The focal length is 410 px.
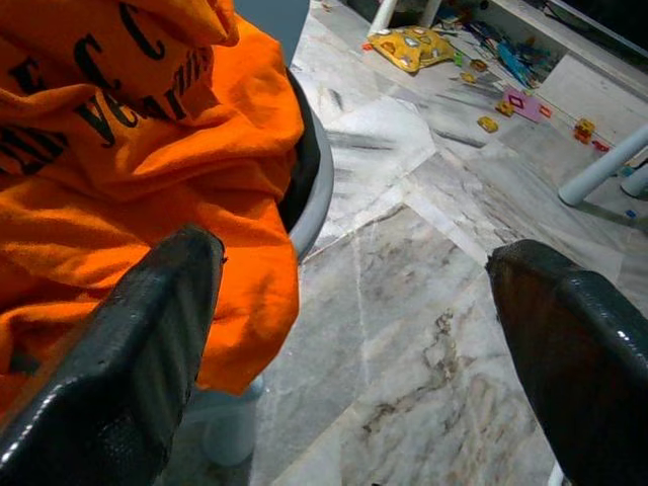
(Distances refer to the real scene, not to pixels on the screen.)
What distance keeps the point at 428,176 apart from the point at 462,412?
0.711 m

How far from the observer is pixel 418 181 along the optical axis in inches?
49.26

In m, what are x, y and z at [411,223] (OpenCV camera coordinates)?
(0.240, -0.044, 1.130)

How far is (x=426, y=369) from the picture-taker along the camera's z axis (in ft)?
2.863

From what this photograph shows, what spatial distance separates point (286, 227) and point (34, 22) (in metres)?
0.146

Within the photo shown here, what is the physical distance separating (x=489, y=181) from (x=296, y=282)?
129.8cm

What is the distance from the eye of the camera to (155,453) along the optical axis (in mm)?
67

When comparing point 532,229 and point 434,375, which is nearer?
point 434,375

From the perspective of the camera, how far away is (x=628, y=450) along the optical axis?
0.202 ft

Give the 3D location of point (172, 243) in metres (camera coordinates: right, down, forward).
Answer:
(-0.032, 0.001, 0.086)

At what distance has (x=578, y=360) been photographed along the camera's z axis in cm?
6.9

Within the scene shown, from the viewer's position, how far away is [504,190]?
1354mm

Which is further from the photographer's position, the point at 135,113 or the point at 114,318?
the point at 135,113

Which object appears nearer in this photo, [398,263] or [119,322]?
[119,322]

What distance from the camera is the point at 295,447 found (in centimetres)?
70.7

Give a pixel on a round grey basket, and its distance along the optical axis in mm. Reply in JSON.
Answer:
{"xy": [315, 174], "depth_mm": 273}

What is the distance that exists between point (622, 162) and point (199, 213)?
4.802 feet

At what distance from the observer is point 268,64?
0.262m
